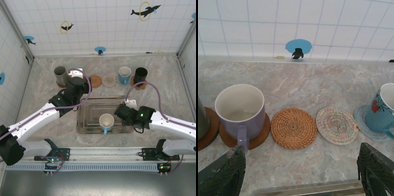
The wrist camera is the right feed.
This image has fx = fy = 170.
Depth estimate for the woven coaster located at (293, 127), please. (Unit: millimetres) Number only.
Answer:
382
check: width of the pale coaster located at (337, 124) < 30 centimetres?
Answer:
yes
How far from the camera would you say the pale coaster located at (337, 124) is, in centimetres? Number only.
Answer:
40.0
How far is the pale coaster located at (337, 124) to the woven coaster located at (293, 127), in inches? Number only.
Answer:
4.2
